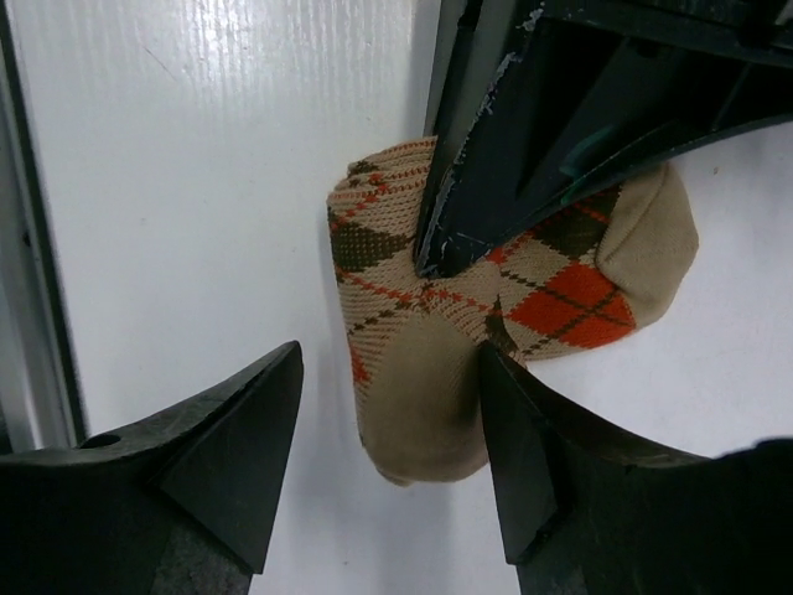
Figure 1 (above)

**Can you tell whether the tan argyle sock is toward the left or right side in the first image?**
right

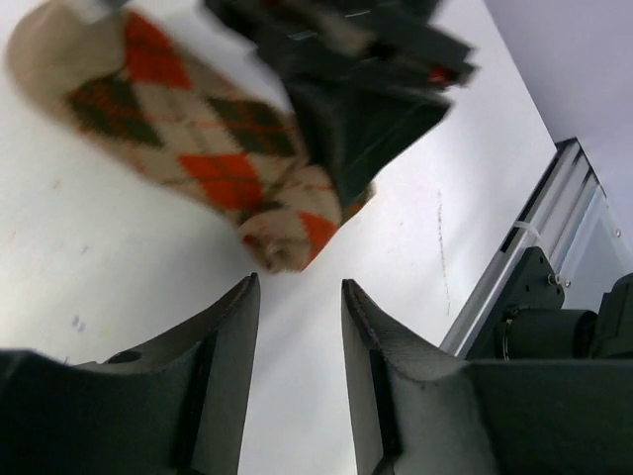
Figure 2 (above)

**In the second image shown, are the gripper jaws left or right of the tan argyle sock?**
right

